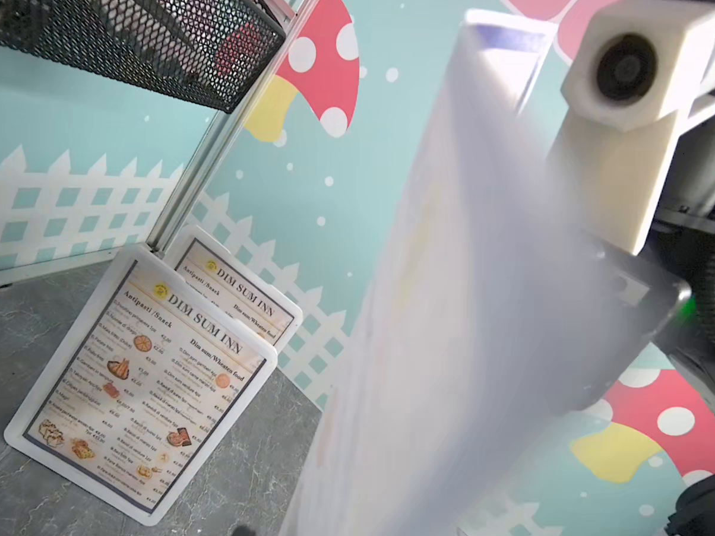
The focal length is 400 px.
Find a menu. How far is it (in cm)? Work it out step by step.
Position in the image: (144, 397)
Edges: (83, 485), (203, 298)
Apparent size = sqrt((203 - 83)^2 + (485 - 298)^2) = 222 px
True size: about 21.5 cm
Distance = focal length * true size / apparent size = 400 * 21.5 / 222 = 38.7 cm
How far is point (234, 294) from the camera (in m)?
0.460
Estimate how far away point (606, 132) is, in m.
0.153
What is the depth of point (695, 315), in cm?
21.9
